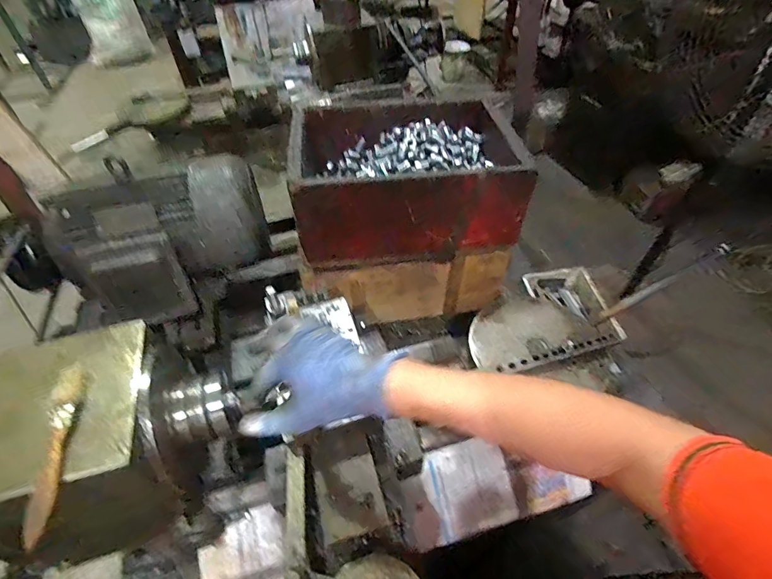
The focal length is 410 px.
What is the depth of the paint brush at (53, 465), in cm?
33.8
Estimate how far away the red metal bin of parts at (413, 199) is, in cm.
68.5
